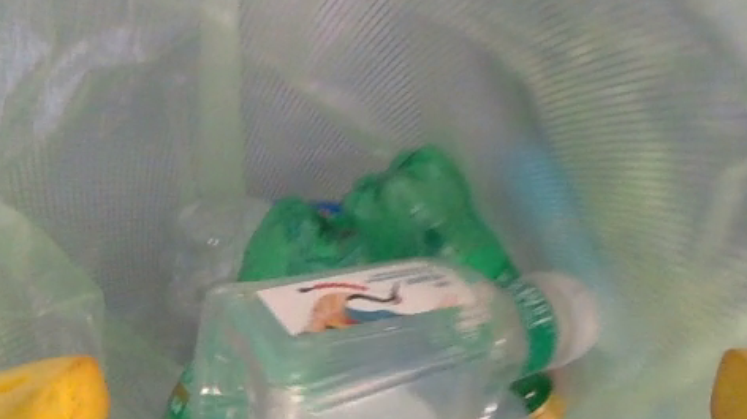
Do the fingers need to come up or go down in the wrist cam's view to aim at the bin at pixel (405,13)? Tell me briefly.
Up, in its own frame.
What advance is still needed to bring the fingertips level with the bin at pixel (405,13), in mm? Tell me briefly.
About 173 millimetres, forward only.
